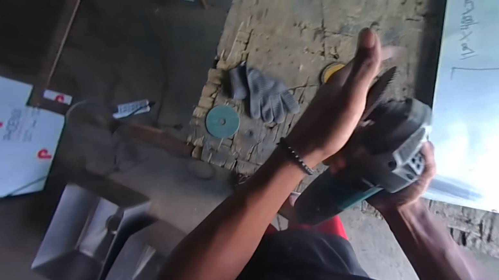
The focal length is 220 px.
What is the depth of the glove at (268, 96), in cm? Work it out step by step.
Edge pixels: (231, 68), (284, 120)
True size ≈ 19.5 cm
Size in pixels = √((284 - 231)² + (120 - 68)²) = 74 px
Depth = focal length × true size / size in pixels = 220 × 19.5 / 74 = 58.0 cm
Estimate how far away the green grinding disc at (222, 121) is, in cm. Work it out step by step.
Edge pixels: (205, 121), (239, 121)
True size ≈ 9.3 cm
Size in pixels = 239 - 205 = 34 px
Depth = focal length × true size / size in pixels = 220 × 9.3 / 34 = 60.2 cm
